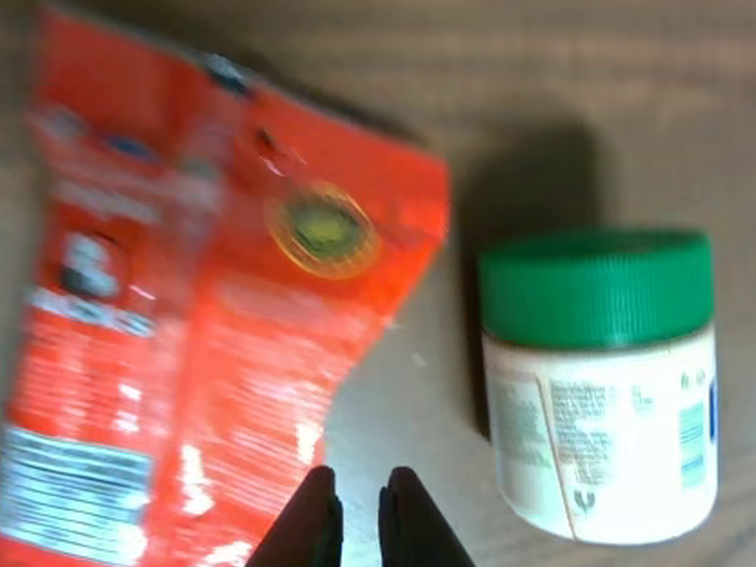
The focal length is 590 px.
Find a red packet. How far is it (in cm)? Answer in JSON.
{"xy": [248, 217], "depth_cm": 15.3}
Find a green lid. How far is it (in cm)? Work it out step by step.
Pixel: (591, 288)
Opposite edges: (480, 294), (711, 283)
Apparent size = sqrt((711 - 480)^2 + (294 - 283)^2) = 231 px
Real size ≈ 6.3 cm
Distance from the camera = focal length * real size / apparent size = 590 * 6.3 / 231 = 16.1 cm
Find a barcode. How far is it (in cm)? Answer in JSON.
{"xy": [691, 418], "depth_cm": 15.6}
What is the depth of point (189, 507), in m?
0.17
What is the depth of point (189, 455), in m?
0.17
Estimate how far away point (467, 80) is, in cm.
19.4
